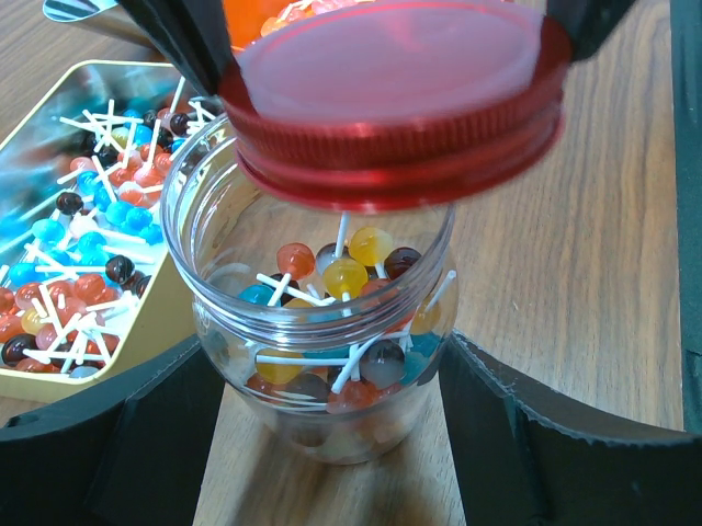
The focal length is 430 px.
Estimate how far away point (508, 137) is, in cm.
6.6
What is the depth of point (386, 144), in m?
0.062
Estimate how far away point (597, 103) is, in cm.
29.4
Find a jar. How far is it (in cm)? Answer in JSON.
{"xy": [342, 411], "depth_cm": 10.2}
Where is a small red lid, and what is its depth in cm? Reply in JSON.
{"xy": [386, 104], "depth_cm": 6.5}
